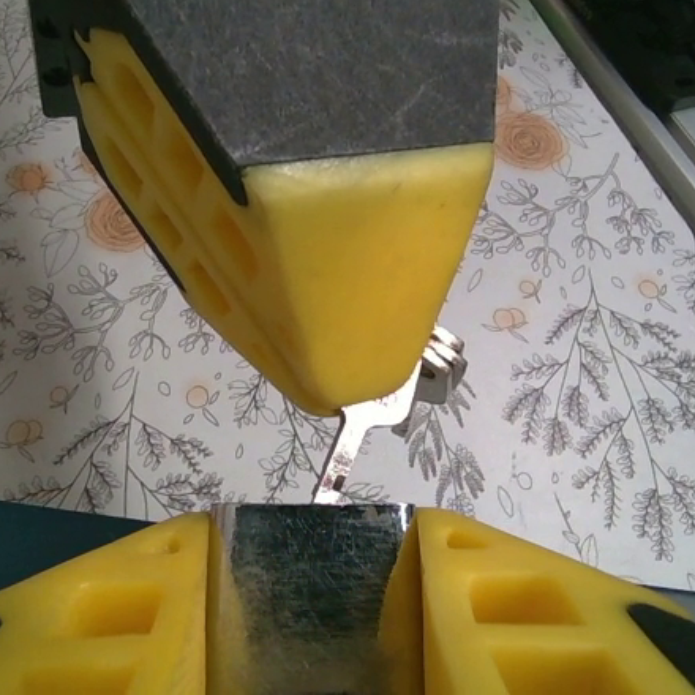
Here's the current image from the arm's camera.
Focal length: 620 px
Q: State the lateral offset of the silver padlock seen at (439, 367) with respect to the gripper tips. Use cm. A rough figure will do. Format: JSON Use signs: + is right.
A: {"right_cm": 2}
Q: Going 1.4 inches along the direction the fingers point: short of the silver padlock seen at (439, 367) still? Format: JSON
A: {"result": false}
